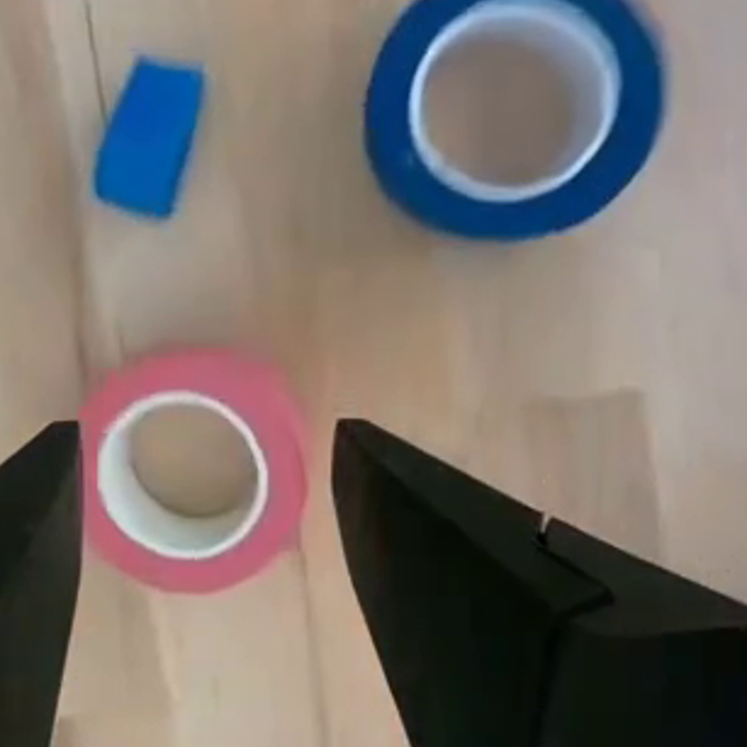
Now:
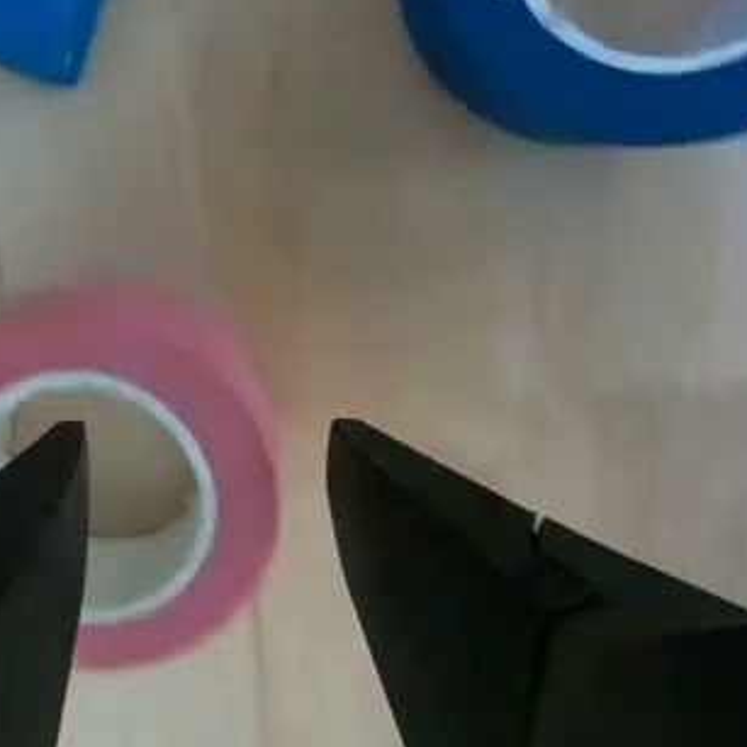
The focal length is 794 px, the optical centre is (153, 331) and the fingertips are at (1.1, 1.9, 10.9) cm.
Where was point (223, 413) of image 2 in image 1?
[271, 418]
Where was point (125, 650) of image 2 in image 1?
[207, 580]
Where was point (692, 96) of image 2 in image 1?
[530, 210]
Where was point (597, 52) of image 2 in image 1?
[470, 189]
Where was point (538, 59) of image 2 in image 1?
[437, 195]
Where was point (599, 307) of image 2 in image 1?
[514, 342]
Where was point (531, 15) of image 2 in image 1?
[428, 171]
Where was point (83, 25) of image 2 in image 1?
[174, 180]
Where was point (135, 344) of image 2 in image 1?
[211, 373]
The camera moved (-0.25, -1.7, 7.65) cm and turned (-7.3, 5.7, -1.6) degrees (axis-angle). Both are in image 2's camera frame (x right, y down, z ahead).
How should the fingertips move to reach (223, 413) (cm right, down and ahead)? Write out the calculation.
Same point in image 1: (271, 418)
Lens distortion: small
With the camera's turn undone = (271, 418) rotated by (7.3, -5.7, 1.6) degrees = (190, 318)
Shift in y = 318 - 413 = -95 px
Pixels from centre = 318 - 331 = -13 px
Depth = (focal length * move down - pixels from centre * move ahead) / shift = (794 * (-1.7) - (-13) * 7.65) / (-95) = (-1349.8 - (-99.45)) / (-95) = -1250.35 / (-95) = 13.2 cm
Right of the camera = (x - centre x) * depth / focal length = (223 - 153) * 13.2 / 794 = 1.2 cm
Down from the camera = (y - centre y) * depth / focal length = (413 - 331) * 13.2 / 794 = 1.4 cm
Offset = (right, down, depth) - fingertips = (1.2, 1.4, 13.2) - (1.1, 1.9, 10.9) = (0.1, -0.5, 2.3) cm
Between the fingers? no
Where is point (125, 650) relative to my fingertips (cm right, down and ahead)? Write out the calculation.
Same point in image 1: (207, 580)
Lens distortion: small
With the camera's turn undone = (207, 580) rotated by (7.3, -5.7, 1.6) degrees = (122, 473)
Shift in y = 473 - 650 = -177 px
Pixels from centre = 473 - 331 = 142 px
Depth = (focal length * move down - pixels from centre * move ahead) / shift = (794 * (-1.7) - 142 * 7.65) / (-177) = (-1349.8 - 1086.3) / (-177) = -2436.1 / (-177) = 13.8 cm
Right of the camera = (x - centre x) * depth / focal length = (125 - 153) * 13.8 / 794 = -0.5 cm
Down from the camera = (y - centre y) * depth / focal length = (650 - 331) * 13.8 / 794 = 5.5 cm
Offset = (right, down, depth) - fingertips = (-0.5, 5.5, 13.8) - (1.1, 1.9, 10.9) = (-1.6, 3.6, 2.9) cm
Between the fingers? no
